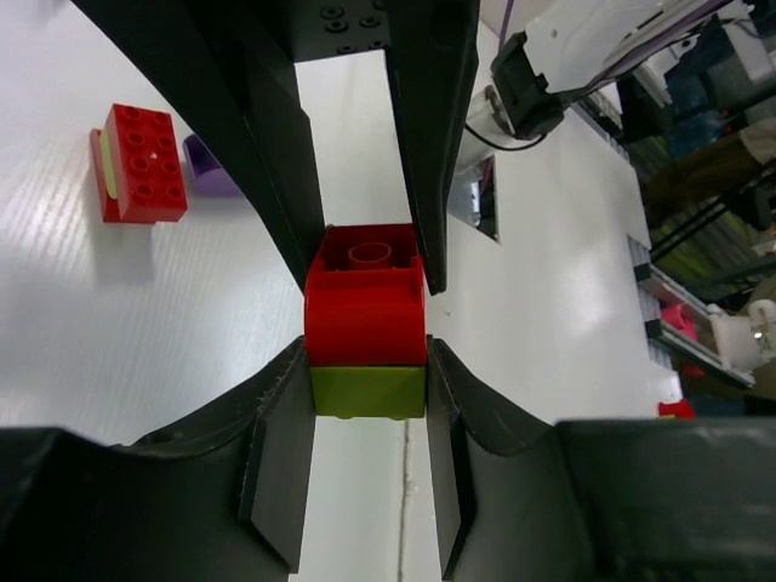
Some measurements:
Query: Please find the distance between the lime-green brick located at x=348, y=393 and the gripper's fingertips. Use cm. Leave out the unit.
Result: 2.1
